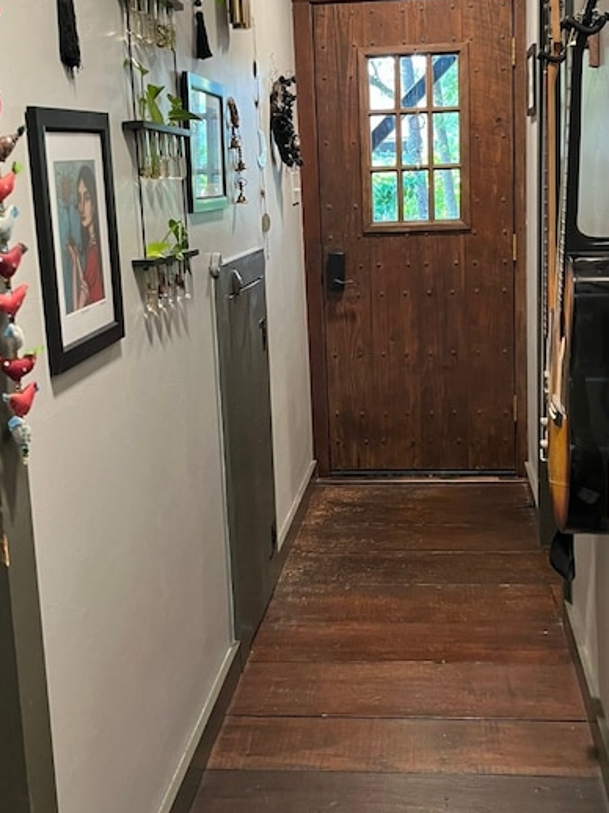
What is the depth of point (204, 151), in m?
2.330
